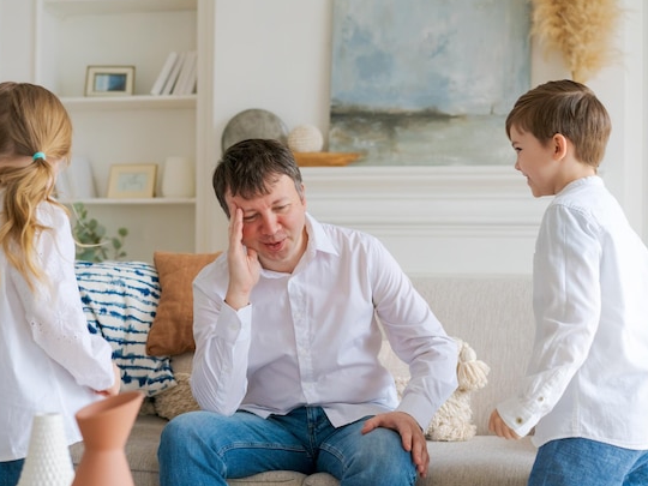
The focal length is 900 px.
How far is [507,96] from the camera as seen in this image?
151 inches

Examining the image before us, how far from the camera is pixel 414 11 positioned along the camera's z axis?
3.91 metres

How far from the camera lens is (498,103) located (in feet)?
12.6

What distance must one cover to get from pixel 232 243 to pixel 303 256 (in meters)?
0.21

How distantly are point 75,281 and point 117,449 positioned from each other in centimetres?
80

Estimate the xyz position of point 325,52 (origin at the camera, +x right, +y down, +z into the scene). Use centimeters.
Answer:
(1, -85, 399)

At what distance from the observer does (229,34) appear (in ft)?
13.2

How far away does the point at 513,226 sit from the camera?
3.74 meters

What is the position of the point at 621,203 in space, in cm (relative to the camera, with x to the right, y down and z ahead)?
(123, -16, 376)

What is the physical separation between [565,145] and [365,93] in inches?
87.2

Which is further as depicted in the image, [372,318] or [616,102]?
[616,102]

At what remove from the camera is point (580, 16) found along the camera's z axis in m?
3.68

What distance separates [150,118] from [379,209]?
1399 millimetres

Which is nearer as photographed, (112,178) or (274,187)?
(274,187)

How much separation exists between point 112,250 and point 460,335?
7.61 ft

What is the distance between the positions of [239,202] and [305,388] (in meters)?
0.47

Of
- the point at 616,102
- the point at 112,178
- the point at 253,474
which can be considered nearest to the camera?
the point at 253,474

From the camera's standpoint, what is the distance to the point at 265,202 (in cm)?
203

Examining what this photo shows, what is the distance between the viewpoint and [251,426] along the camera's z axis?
204 cm

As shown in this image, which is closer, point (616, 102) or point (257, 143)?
point (257, 143)

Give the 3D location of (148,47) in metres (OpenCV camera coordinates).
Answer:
(-0.89, -0.99, 4.53)

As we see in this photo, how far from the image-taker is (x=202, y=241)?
13.8 ft

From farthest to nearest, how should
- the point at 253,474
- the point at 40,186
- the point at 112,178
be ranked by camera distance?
1. the point at 112,178
2. the point at 253,474
3. the point at 40,186
